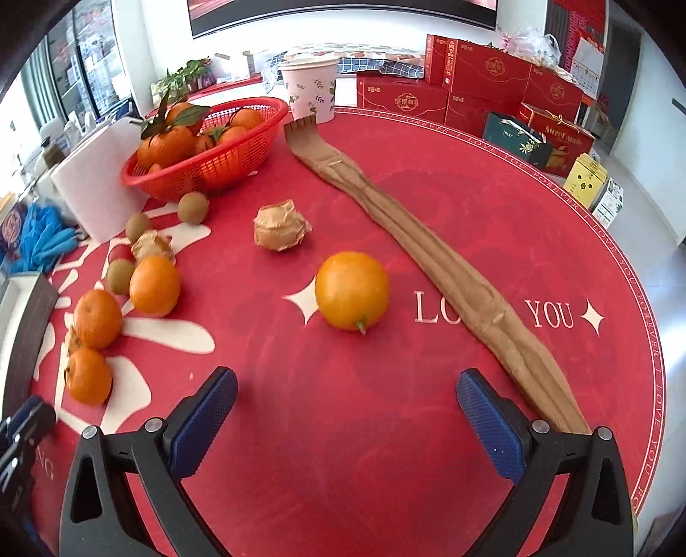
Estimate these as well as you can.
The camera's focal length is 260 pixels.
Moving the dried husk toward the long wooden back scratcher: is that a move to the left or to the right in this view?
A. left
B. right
B.
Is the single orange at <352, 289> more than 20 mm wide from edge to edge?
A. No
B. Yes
B.
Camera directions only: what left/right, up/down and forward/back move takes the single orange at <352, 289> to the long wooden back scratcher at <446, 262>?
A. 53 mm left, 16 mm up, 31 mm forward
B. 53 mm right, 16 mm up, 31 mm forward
B.
